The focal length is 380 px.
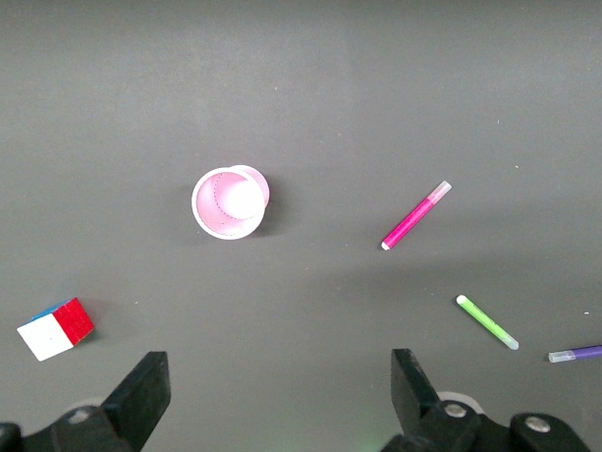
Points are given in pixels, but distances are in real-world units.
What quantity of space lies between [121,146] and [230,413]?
469mm

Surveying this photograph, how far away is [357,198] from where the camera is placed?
0.568 m

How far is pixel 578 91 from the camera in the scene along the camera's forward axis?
531mm

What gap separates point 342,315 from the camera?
1.993 ft

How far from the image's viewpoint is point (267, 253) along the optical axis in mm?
587

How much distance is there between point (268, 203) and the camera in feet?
1.874

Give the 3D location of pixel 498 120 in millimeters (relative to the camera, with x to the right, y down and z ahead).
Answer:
(284, -151, 541)

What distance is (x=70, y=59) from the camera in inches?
20.92

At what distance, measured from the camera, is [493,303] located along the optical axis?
0.601 m

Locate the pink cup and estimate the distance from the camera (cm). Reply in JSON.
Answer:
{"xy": [229, 203], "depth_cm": 56.1}

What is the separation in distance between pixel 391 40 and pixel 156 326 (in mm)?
558

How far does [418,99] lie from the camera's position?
1.760ft

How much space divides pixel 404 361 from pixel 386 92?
18.57 inches

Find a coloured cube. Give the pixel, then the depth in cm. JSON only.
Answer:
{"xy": [56, 328], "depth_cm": 55.6}

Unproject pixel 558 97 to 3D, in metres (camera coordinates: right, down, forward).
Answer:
(0.365, -0.182, 0.533)

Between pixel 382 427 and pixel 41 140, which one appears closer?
pixel 41 140

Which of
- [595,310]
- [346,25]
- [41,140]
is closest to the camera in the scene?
[346,25]

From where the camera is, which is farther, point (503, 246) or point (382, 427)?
point (382, 427)

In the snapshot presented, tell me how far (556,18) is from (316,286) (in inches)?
19.78
